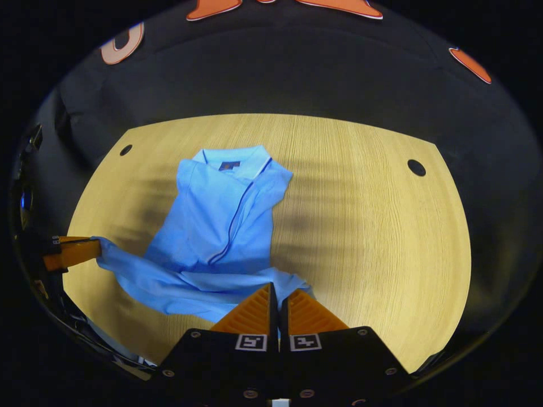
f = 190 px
What's the range from the camera to the spot at pixel 227,230, in centimetres? 25
Which is more close to camera, the spot at pixel 168,118 or the spot at pixel 292,172? spot at pixel 292,172
Identify whichever of the spot at pixel 296,319 and the spot at pixel 236,81 lies farther from the camera. spot at pixel 236,81
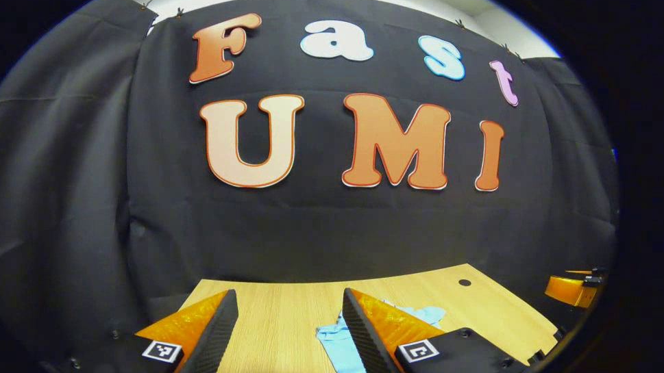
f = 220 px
What's the range from the camera to the spot at pixel 443,128, in centimetres? 73
